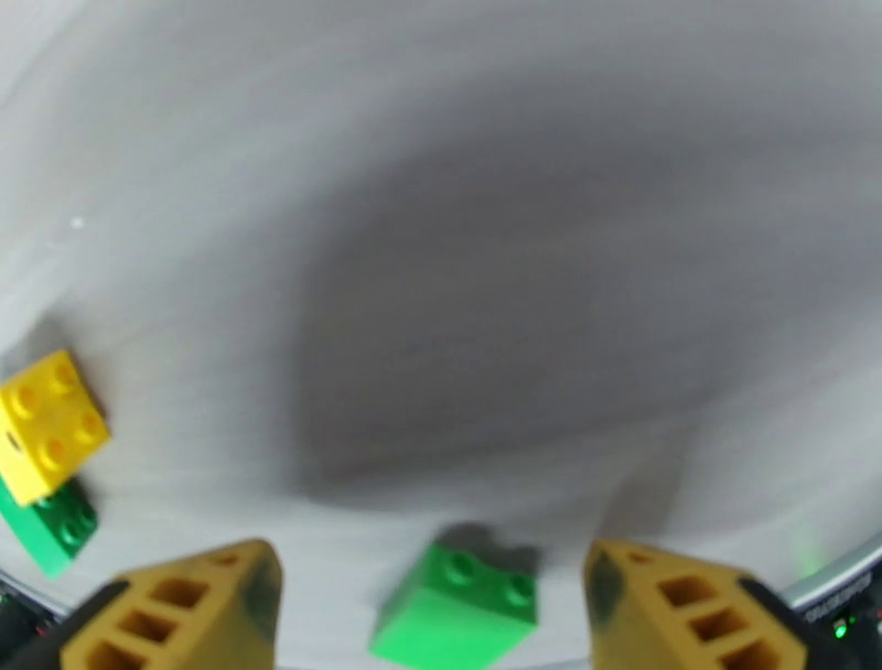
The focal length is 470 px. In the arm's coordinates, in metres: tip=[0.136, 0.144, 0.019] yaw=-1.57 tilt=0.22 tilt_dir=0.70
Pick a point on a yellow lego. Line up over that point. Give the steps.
Yellow lego: pixel (53, 424)
Going straight down, the gripper lands at: (449, 559)
Gap right in the image ~ -0.105 m
Gap up in the image ~ 0.025 m
Image right, in the arm's axes = (cos(yaw), sin(yaw)) = (cos(-1.57), sin(-1.57)) = (0.001, -1.000)
Image up, in the arm's axes = (-sin(yaw), cos(yaw)) = (1.000, 0.001)
Move = gap right * image right + gap up * image up = -0.105 * (0.001, -1.000) + 0.025 * (1.000, 0.001) = (0.025, 0.105) m
New position = tip + move = (0.136, 0.144) + (0.025, 0.105) = (0.161, 0.249) m
Length of the move = sqrt(0.025**2 + 0.105**2) = 0.108 m
Already lined up (within 0.02 m)? 0.108 >= 0.02, so no
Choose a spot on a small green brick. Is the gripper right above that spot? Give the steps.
Small green brick: pixel (461, 613)
Going straight down, the gripper lands at: (449, 559)
Gap right in the image ~ 0.004 m
Gap up in the image ~ -0.012 m
Image right, in the arm's axes = (cos(yaw), sin(yaw)) = (cos(-1.57), sin(-1.57)) = (0.001, -1.000)
Image up, in the arm's axes = (-sin(yaw), cos(yaw)) = (1.000, 0.001)
Move = gap right * image right + gap up * image up = 0.004 * (0.001, -1.000) + (-0.012) * (1.000, 0.001) = (-0.012, -0.004) m
New position = tip + move = (0.136, 0.144) + (-0.012, -0.004) = (0.124, 0.140) m
Length of the move = sqrt((-0.012)**2 + (-0.004)**2) = 0.013 m
Lined up (within 0.02 m)? 0.013 < 0.02, so yes
